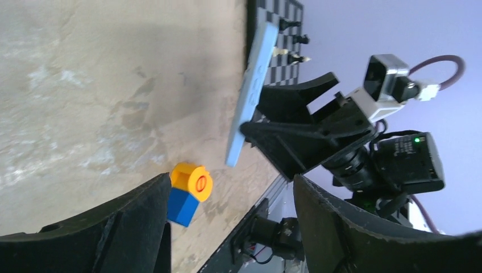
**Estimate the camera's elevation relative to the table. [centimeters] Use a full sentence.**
The lens's height over the table is 22.1 cm.

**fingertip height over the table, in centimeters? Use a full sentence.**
To bring its tips level with the table, the hand must descend 15.4 cm.

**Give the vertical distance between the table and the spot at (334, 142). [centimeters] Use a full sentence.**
Relative to the table, the height of the spot at (334, 142) is 19.8 cm.

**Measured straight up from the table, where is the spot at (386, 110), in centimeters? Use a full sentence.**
Relative to the table, the height of the spot at (386, 110) is 24.1 cm.

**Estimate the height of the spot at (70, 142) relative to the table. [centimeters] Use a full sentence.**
Relative to the table, the height of the spot at (70, 142) is 0.0 cm.

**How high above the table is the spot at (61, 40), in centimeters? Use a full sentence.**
Measured up from the table, the spot at (61, 40) is at 0.0 cm.

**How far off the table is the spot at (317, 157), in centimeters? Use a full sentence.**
Relative to the table, the height of the spot at (317, 157) is 18.4 cm.

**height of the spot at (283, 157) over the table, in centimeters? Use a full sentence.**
Measured up from the table, the spot at (283, 157) is at 15.2 cm.

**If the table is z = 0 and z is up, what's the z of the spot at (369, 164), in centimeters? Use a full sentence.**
Relative to the table, the height of the spot at (369, 164) is 23.6 cm.

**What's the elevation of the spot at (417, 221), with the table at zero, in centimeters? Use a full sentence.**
The spot at (417, 221) is 31.2 cm above the table.

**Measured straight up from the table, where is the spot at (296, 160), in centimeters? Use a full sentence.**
Measured up from the table, the spot at (296, 160) is at 16.4 cm.

